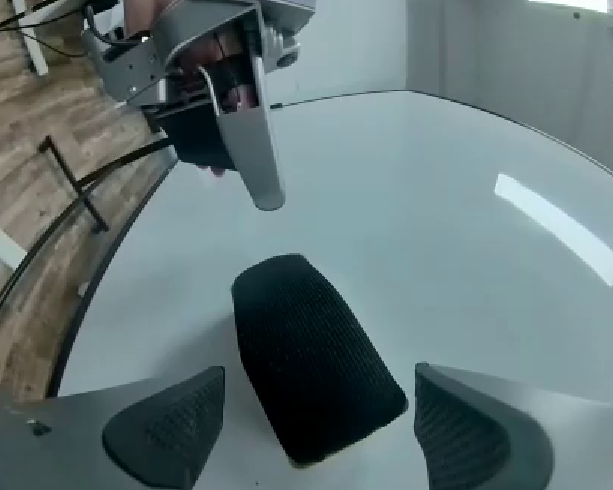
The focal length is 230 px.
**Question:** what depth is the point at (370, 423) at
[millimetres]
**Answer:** 69

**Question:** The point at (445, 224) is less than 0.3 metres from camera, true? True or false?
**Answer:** true

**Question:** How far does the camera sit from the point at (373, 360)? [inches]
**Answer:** 3.4

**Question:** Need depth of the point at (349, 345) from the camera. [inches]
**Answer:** 3.5

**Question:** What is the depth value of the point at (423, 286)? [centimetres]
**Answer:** 14.4

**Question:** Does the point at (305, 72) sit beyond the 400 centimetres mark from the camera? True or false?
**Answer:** false

